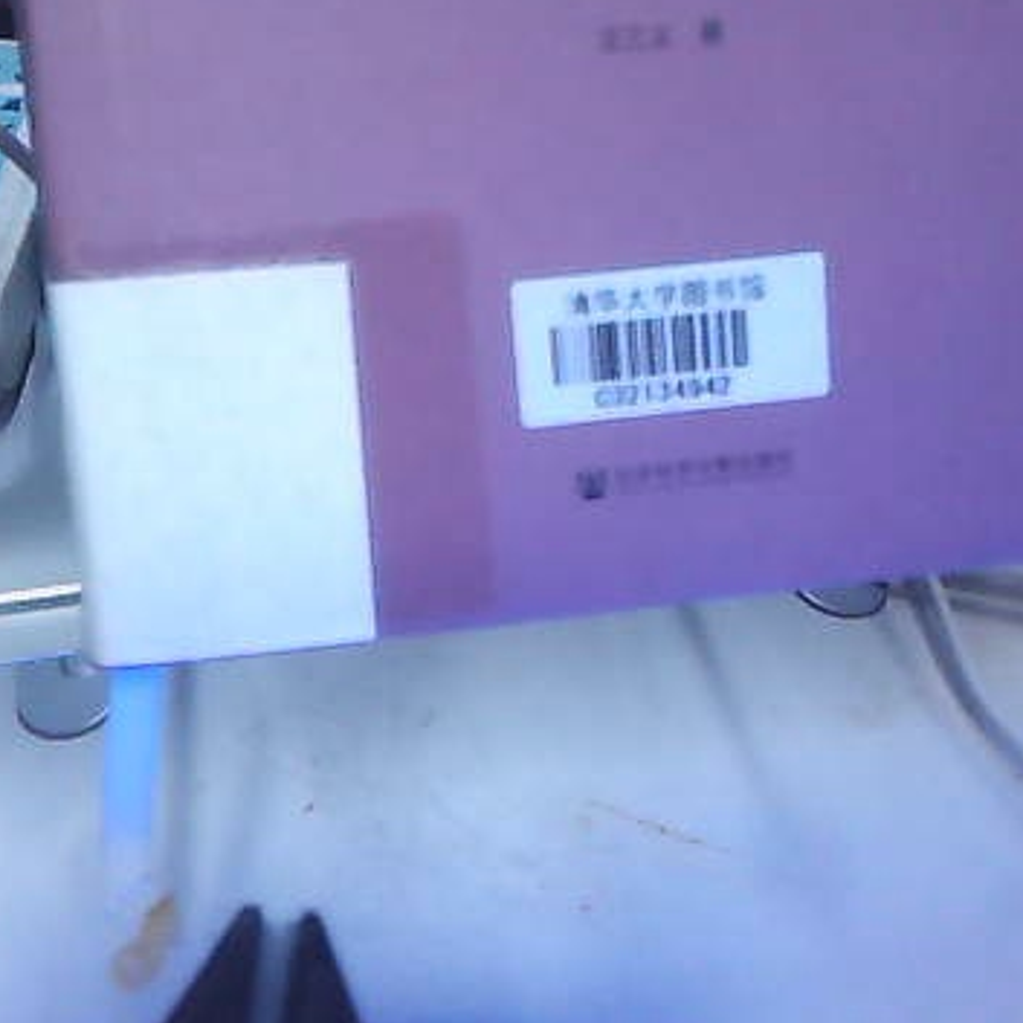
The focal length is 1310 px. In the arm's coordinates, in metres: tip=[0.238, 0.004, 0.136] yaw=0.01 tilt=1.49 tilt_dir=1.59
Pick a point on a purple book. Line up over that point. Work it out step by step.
Purple book: at (615, 143)
Going straight down, the gripper lands: below the picture
Offset right in the picture ≈ 0.034 m
Offset up in the picture ≈ 0.090 m
Picture right, in the arm's axes = (cos(yaw), sin(yaw)) = (cos(0.01), sin(0.01)) = (1.000, 0.010)
Picture up, in the arm's axes = (-sin(yaw), cos(yaw)) = (-0.010, 1.000)
Move = offset right · picture right + offset up · picture up = 0.034 · (1.000, 0.010) + 0.090 · (-0.010, 1.000) = (0.033, 0.090) m
Target = tip + move = (0.238, 0.004) + (0.033, 0.090) = (0.271, 0.094) m
Distance to move = √(0.033² + 0.090²) = 0.096 m
Lined up already (within 0.02 m)? 0.096 ≥ 0.02, so no
